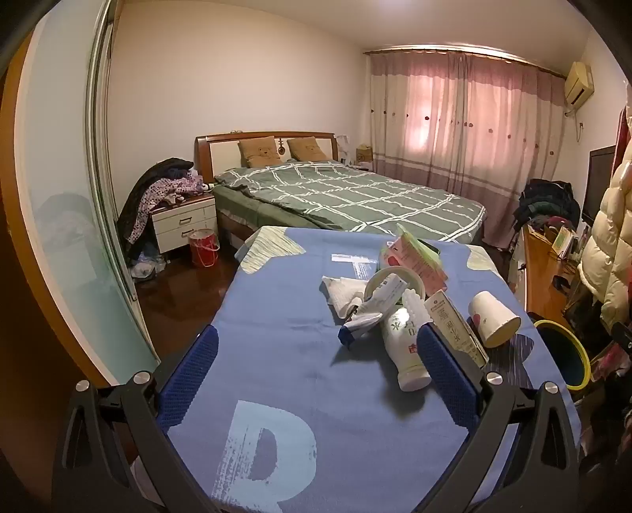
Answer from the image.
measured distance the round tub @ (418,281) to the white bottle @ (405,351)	12 centimetres.
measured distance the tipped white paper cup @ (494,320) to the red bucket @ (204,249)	190 centimetres.
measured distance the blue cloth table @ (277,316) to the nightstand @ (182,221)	178 centimetres.
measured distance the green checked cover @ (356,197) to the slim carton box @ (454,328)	158 centimetres.
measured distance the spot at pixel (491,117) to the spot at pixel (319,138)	229 centimetres.
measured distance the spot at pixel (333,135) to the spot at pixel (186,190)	220 centimetres.
